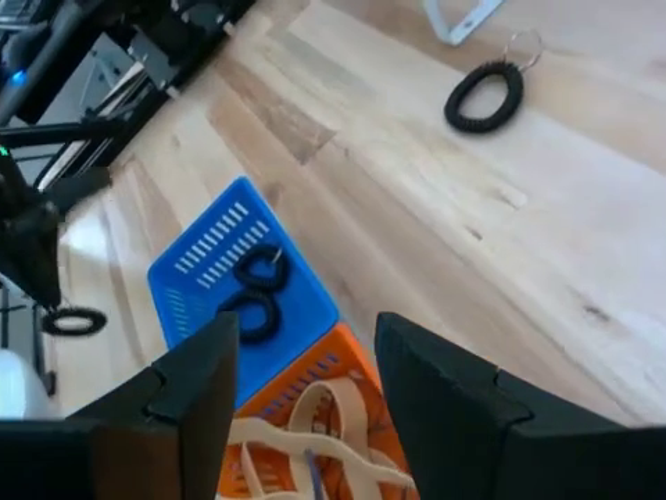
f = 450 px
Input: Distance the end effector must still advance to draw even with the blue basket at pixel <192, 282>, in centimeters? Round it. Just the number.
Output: 25
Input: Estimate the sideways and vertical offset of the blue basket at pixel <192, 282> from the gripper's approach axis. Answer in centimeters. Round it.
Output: left 7 and down 10
